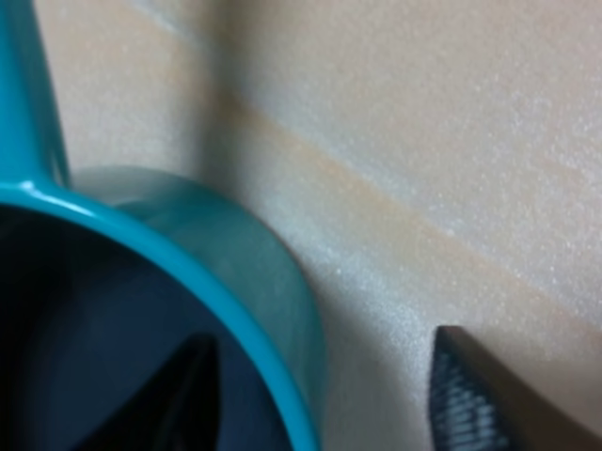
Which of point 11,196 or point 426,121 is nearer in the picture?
point 11,196

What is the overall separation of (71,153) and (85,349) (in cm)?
5.3

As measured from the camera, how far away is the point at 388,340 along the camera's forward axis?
147 mm

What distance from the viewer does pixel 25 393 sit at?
0.527ft

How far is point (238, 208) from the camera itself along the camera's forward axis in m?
0.14

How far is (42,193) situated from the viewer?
84mm

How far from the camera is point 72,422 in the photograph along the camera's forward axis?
16.1cm

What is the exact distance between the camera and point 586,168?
0.14 meters

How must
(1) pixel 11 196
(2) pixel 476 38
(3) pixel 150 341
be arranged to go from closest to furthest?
(1) pixel 11 196, (2) pixel 476 38, (3) pixel 150 341

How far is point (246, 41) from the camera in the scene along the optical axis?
136 mm

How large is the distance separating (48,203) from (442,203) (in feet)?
0.29

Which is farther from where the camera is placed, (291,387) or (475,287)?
(475,287)

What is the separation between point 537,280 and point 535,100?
4.3 centimetres

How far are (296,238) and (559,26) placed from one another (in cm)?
7.7

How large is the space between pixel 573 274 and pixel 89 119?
4.90 inches

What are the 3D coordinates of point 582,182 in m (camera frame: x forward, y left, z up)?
(0.135, -0.065, 0.010)

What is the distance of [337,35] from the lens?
0.13 meters

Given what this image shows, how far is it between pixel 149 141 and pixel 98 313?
4.9 cm

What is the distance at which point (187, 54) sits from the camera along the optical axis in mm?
138

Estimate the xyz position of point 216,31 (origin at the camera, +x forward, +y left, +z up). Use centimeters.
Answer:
(13.7, 2.0, 4.6)

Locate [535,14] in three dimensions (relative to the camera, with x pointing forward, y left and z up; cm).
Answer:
(12.9, -5.2, 4.7)

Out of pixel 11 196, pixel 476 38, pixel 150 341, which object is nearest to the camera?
pixel 11 196
